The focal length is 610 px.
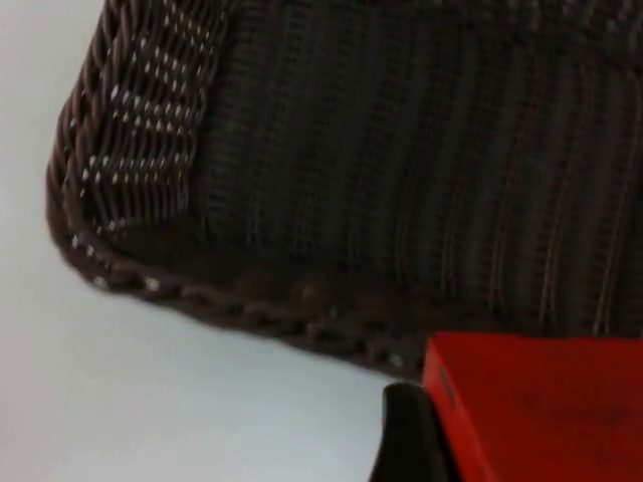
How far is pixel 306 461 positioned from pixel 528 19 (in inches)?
8.65

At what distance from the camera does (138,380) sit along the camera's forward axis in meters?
0.28

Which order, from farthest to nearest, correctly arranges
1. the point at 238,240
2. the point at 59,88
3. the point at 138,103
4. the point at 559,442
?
the point at 59,88 → the point at 238,240 → the point at 138,103 → the point at 559,442

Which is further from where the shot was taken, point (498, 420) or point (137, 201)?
point (137, 201)

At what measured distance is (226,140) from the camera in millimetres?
278

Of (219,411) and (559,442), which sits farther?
(219,411)

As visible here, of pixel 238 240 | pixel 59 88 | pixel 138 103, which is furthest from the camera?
pixel 59 88

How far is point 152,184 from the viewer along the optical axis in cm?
26.1

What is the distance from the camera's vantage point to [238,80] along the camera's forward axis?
0.28 meters

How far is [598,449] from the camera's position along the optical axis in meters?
0.08

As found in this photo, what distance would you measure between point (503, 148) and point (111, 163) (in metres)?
0.17

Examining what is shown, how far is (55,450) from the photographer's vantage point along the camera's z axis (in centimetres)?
27.5

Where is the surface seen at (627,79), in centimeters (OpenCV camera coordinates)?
(14.0, -8.2, 28.2)

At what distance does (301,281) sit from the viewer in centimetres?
26.0

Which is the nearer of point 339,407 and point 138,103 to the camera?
point 138,103

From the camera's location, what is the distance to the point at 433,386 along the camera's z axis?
109 mm

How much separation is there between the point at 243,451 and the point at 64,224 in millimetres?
125

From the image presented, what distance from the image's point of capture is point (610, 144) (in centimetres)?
27.8

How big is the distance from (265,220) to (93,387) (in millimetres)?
109

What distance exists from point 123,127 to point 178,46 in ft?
0.16

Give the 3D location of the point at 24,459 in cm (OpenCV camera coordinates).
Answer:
(-13.1, 9.0, 27.5)

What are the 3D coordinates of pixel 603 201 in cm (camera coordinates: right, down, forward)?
(12.6, -2.5, 27.5)

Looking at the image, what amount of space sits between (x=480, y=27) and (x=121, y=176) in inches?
6.82
